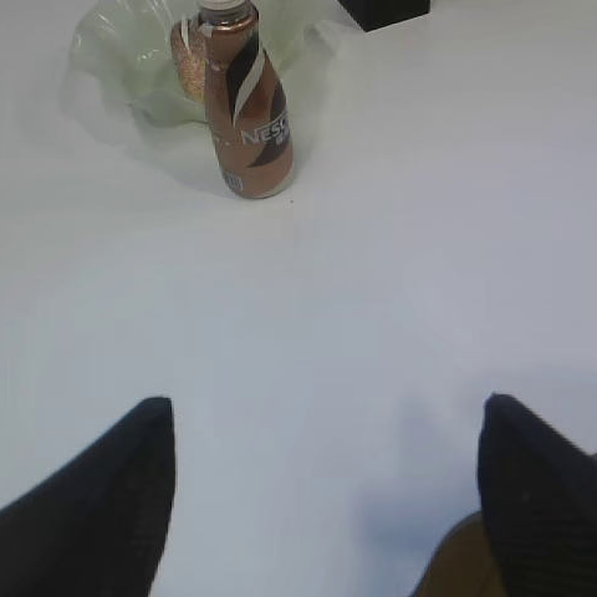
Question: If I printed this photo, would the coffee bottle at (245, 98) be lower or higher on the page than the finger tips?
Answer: higher

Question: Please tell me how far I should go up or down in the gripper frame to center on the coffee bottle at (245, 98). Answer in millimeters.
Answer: up by 39

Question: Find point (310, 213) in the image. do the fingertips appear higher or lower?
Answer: lower

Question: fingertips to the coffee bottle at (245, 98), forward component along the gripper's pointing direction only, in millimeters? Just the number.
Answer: 316

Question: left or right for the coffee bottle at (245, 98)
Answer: left

